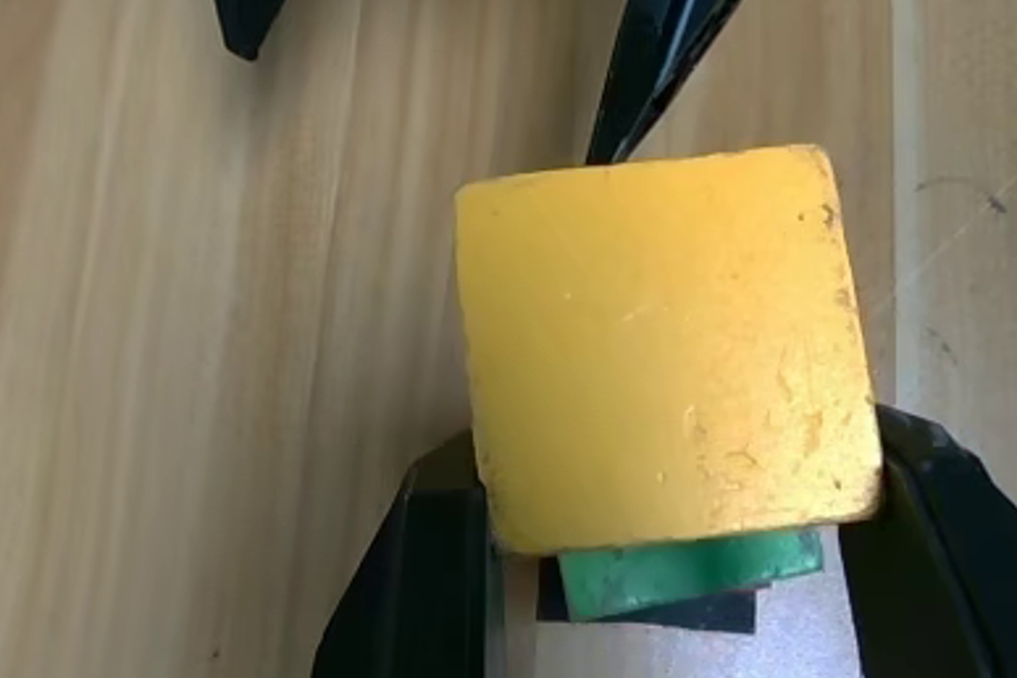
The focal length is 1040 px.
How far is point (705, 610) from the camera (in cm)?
24.0
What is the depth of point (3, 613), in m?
0.243
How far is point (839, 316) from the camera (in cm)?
11.3
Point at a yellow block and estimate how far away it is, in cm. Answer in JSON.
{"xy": [666, 337], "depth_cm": 11.2}
